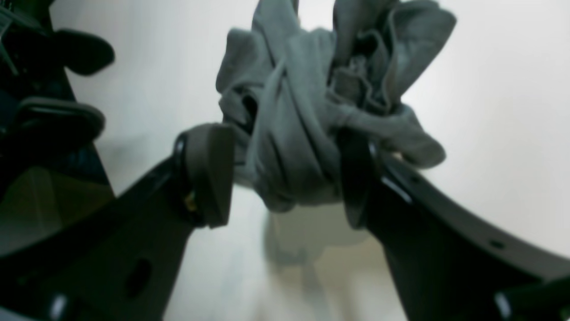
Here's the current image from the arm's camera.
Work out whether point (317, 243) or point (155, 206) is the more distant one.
Of point (317, 243) and point (155, 206), the more distant from the viewpoint is point (317, 243).
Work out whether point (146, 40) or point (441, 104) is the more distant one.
Of point (146, 40) and point (441, 104), the more distant from the viewpoint is point (146, 40).
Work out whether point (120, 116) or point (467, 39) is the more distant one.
Of point (120, 116) and point (467, 39), the more distant from the viewpoint is point (120, 116).
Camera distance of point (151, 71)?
Along the camera's viewing axis, point (151, 71) is 0.315 metres out.
